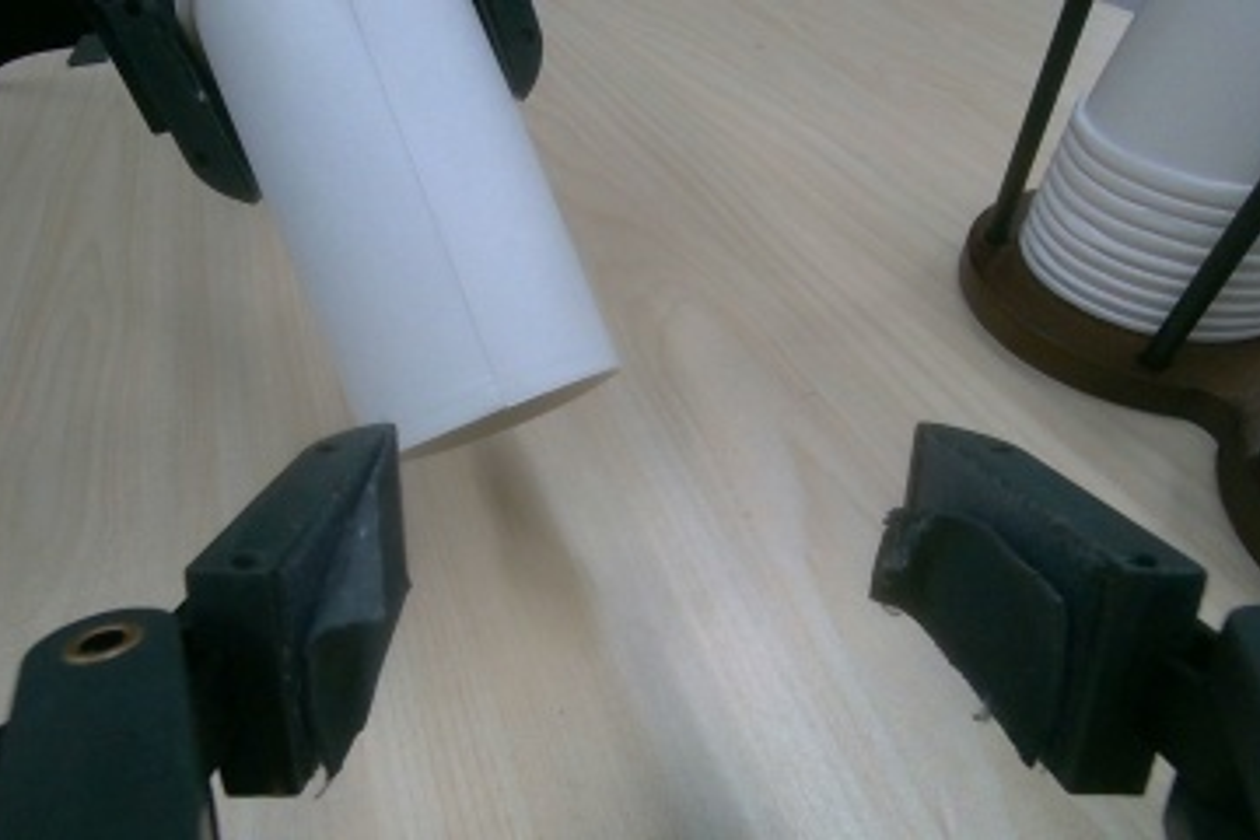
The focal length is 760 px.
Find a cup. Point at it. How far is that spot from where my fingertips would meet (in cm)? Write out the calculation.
Where the fingertips would meet: pixel (643, 479), depth ≈ 11.2 cm
Cup: pixel (421, 225), depth ≈ 13.1 cm
Ahead = object depth - fingertip depth = 13.1 - 11.2 = 1.9 cm
Right of the fingertips ≈ -3.7 cm
Down from the fingertips ≈ -4.2 cm
Straight-line distance = √(ahead² + right² + down²) = √(1.9² + (-3.7)² + (-4.2)²) = 5.9 cm
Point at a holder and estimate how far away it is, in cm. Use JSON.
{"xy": [1121, 351], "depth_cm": 20.9}
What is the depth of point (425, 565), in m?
0.187
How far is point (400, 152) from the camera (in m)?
0.130
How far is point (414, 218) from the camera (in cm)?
13.1
